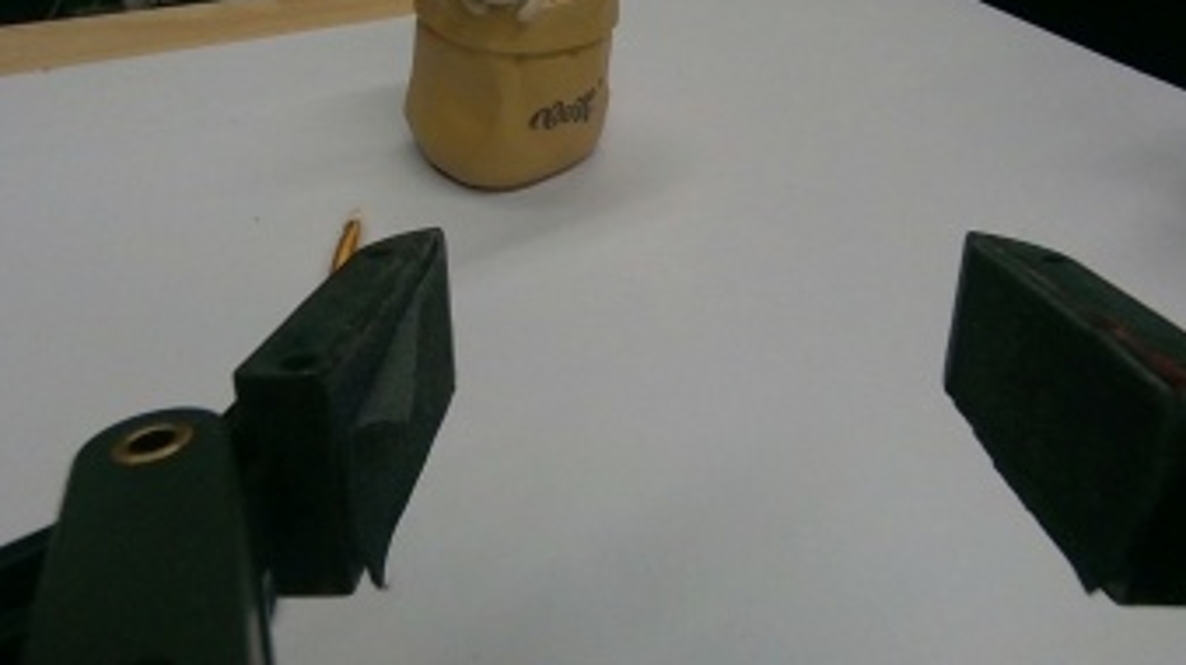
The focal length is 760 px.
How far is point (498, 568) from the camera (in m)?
0.185
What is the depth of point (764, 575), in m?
0.194
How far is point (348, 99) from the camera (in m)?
0.352
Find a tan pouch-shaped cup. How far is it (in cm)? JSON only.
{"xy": [509, 78], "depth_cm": 28.0}
